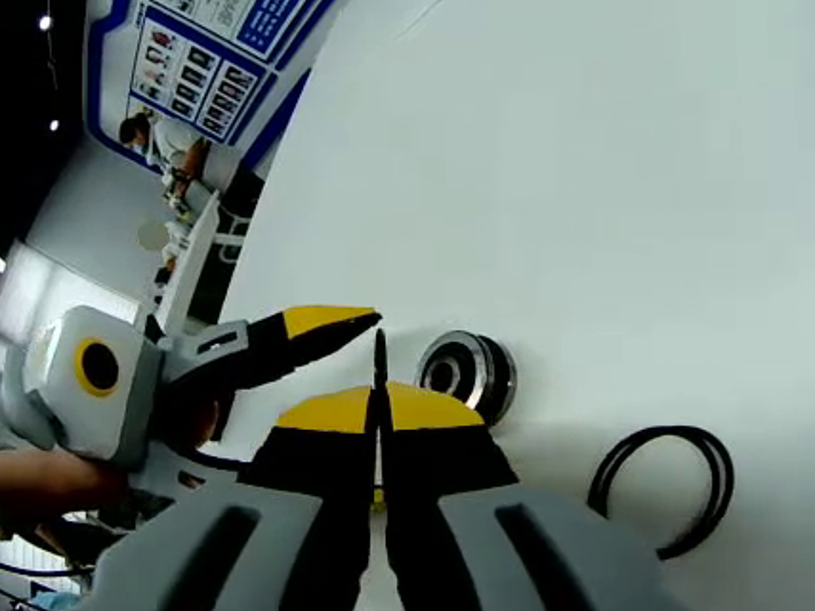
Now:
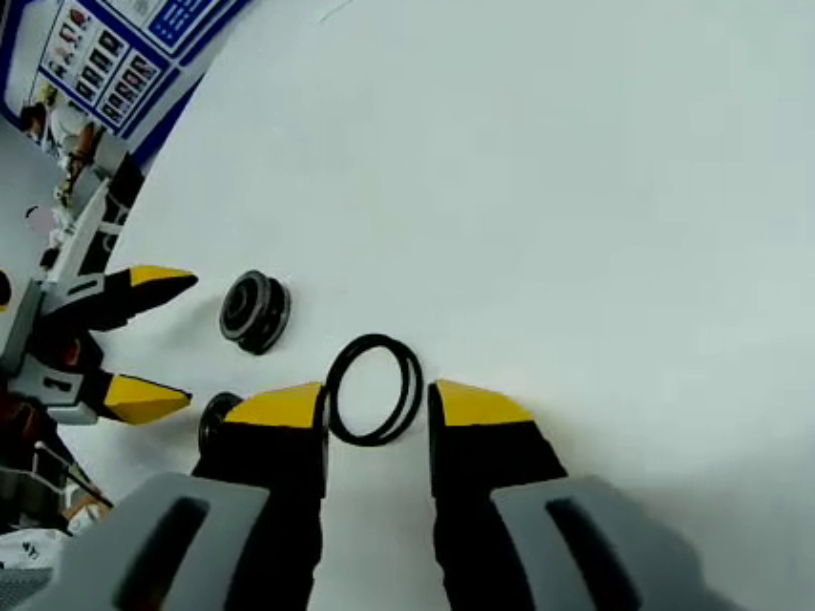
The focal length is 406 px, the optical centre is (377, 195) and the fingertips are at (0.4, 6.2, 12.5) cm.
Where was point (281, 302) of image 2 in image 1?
[507, 370]
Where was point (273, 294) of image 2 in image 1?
[497, 362]
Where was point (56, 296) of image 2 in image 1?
[181, 357]
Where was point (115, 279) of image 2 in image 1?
[262, 328]
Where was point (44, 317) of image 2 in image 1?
[169, 385]
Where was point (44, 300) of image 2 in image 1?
[166, 363]
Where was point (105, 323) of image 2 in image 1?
[256, 380]
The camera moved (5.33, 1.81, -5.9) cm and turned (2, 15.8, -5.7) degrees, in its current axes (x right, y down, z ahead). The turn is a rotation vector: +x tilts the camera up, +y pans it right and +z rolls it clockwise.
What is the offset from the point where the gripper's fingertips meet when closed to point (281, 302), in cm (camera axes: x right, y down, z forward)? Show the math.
Match in image 1: (507, 370)
Lens distortion: too large to triangulate
Estimated depth ~ 20.0 cm
Right of the camera ~ -5.0 cm
Down from the camera ~ 5.5 cm
Offset = (right, down, depth) - fingertips = (-5.0, 5.5, 20.0) - (0.4, 6.2, 12.5) = (-5.4, -0.7, 7.5) cm
Between the fingers? no
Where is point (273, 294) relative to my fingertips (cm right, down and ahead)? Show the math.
Match in image 1: (497, 362)
Lens distortion: too large to triangulate
Estimated depth ~ 19.9 cm
Right of the camera ~ -5.3 cm
Down from the camera ~ 5.1 cm
Offset = (right, down, depth) - fingertips = (-5.3, 5.1, 19.9) - (0.4, 6.2, 12.5) = (-5.7, -1.1, 7.4) cm
Between the fingers? no
